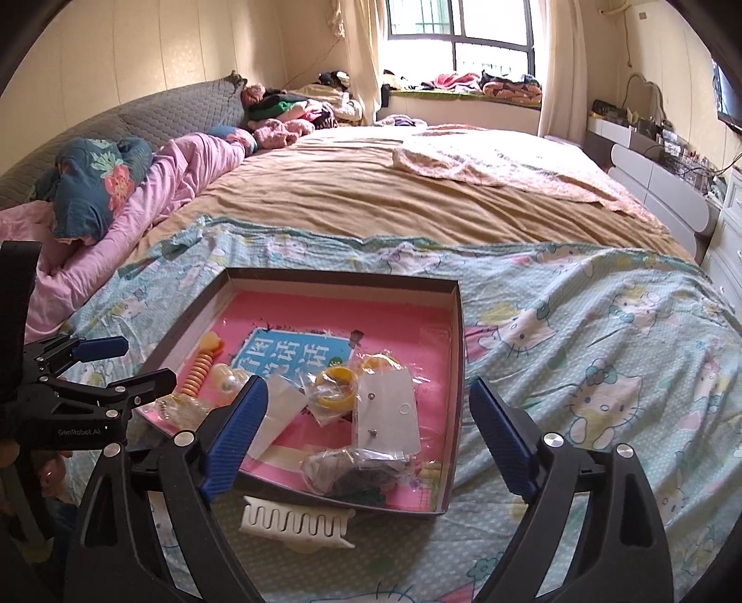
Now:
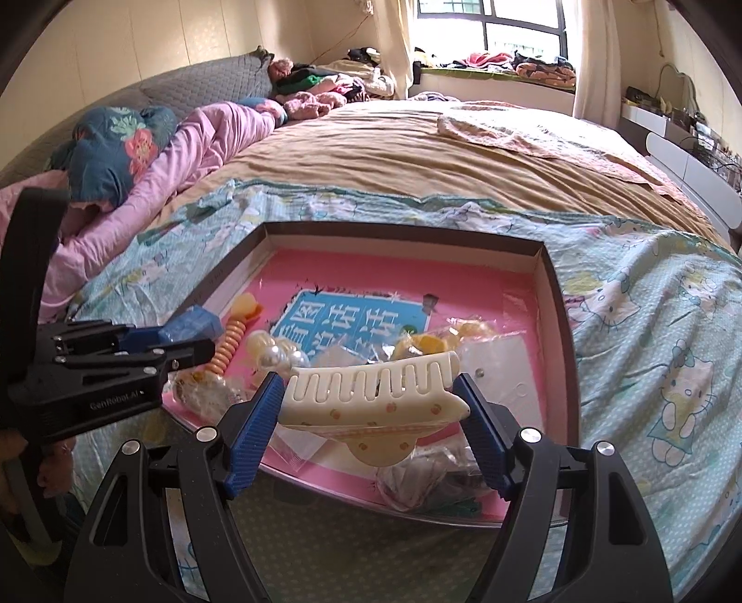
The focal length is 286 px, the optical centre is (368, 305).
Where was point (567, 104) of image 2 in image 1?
[532, 121]
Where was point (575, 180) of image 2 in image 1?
[518, 208]
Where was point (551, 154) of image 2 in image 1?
[499, 181]
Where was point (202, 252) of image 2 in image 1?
[176, 289]
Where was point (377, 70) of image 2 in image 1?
[346, 94]
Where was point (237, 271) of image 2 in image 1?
[205, 311]
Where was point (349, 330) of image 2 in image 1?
[290, 362]
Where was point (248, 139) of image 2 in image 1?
[219, 171]
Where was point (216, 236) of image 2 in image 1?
[188, 275]
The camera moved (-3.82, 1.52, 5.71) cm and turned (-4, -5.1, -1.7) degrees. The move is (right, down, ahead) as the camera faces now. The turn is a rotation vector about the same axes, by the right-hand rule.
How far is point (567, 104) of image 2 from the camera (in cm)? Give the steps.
Same point in image 1: (532, 121)
Lens distortion: too large to triangulate
Depth ≈ 152.1 cm
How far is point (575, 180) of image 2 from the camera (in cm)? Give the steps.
Same point in image 1: (518, 208)
Lens distortion: too large to triangulate
Depth ≈ 38.6 cm
